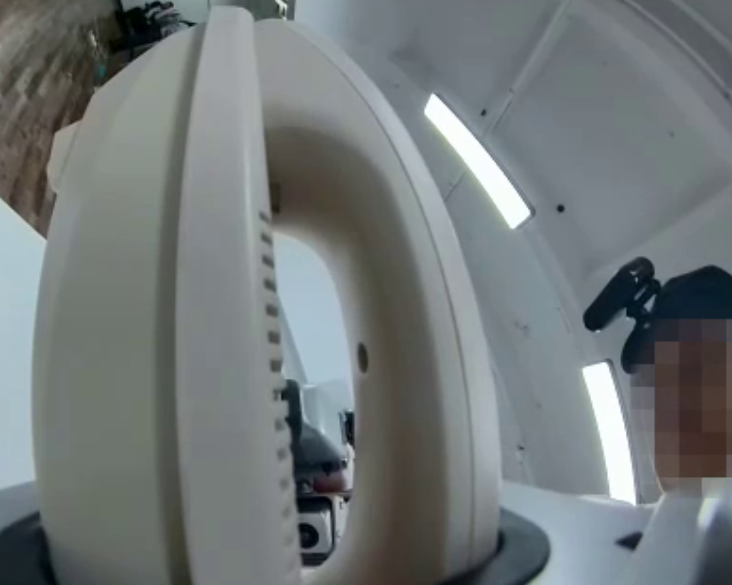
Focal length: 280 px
Q1. Looking from the camera, how much further away is the surface at x=425, y=140 than the surface at x=436, y=114? (Unit: m)
A1. About 0.79 metres.

Q2. Give me the direct distance from the surface at x=497, y=127 to the surface at x=321, y=272. (Unit: m)
A2. About 1.89 metres.

Q3. For this image, determine the depth of the surface at x=517, y=253. (Unit: m)
A3. About 2.23 metres.

Q4. dist the surface at x=46, y=133 to the surface at x=517, y=253? (Unit: m)
A4. About 3.54 metres.

